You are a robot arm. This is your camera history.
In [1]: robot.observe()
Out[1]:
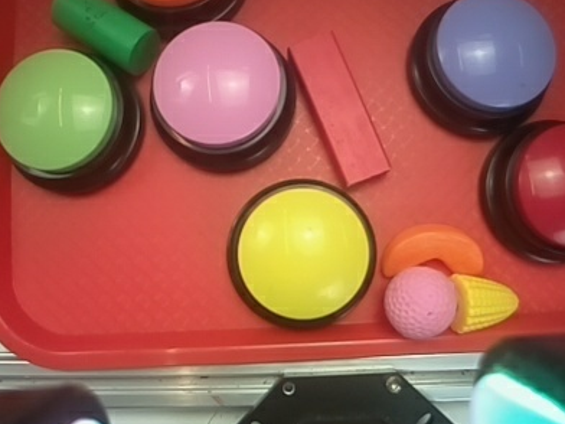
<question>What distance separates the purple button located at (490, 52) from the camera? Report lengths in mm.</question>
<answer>264 millimeters.</answer>
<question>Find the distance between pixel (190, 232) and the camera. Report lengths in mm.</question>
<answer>289 millimeters.</answer>
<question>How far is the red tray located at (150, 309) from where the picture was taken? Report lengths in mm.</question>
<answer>284 millimeters.</answer>
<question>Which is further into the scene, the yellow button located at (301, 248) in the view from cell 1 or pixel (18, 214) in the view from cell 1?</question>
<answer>Pixel (18, 214) in the view from cell 1.</answer>
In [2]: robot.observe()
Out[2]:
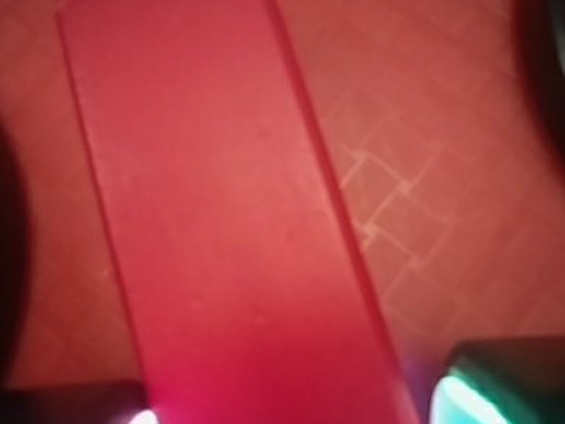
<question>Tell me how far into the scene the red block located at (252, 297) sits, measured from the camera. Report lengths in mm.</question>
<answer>54 millimeters.</answer>
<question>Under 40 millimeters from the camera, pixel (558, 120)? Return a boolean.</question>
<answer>False</answer>
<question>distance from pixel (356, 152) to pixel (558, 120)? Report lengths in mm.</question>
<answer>31 millimeters.</answer>
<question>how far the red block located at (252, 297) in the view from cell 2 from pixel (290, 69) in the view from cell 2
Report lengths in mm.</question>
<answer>28 millimeters.</answer>
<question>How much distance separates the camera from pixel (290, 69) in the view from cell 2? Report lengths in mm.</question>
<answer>59 millimeters.</answer>
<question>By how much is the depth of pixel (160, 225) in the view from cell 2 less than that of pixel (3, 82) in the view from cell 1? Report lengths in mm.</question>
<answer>214 millimeters.</answer>
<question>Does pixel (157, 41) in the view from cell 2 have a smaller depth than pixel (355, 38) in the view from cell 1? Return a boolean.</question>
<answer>True</answer>
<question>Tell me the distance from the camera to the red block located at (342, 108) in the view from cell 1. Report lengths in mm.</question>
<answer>279 millimeters.</answer>
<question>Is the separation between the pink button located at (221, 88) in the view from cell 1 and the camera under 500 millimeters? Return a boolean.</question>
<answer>True</answer>
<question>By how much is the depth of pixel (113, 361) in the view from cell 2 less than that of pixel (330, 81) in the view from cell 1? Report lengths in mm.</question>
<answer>214 millimeters.</answer>
